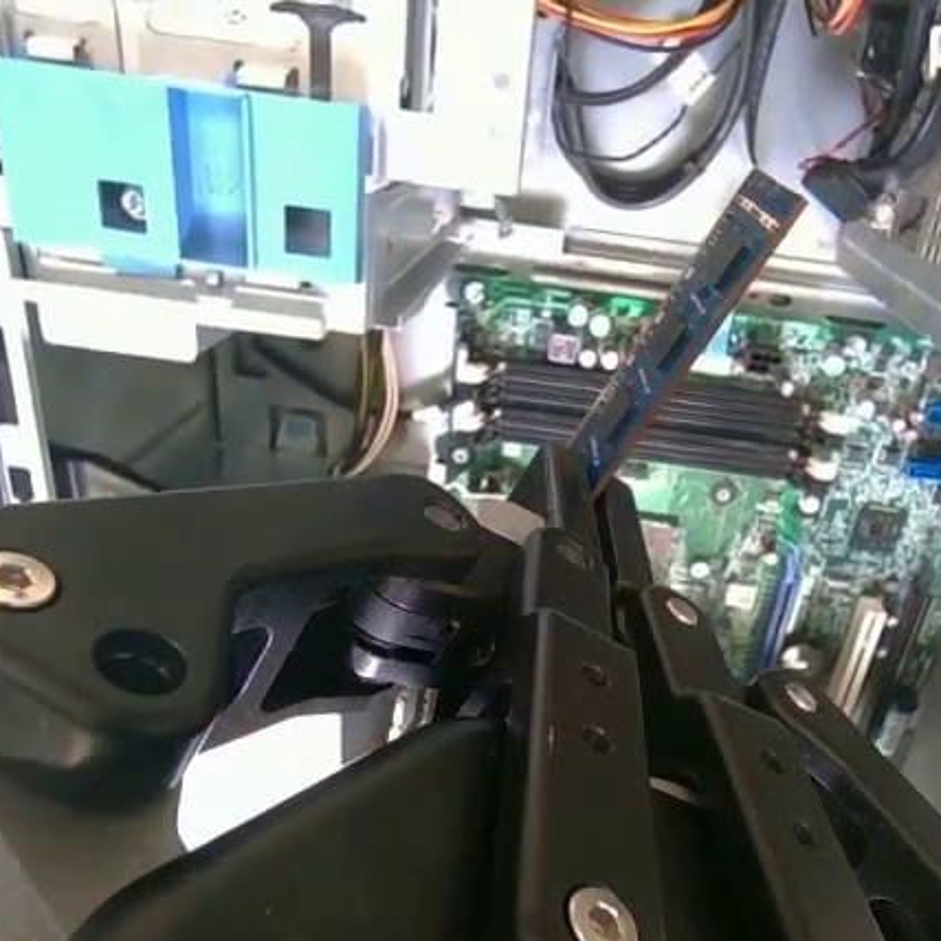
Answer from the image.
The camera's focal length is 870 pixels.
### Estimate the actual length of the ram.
~56mm

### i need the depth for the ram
~142mm

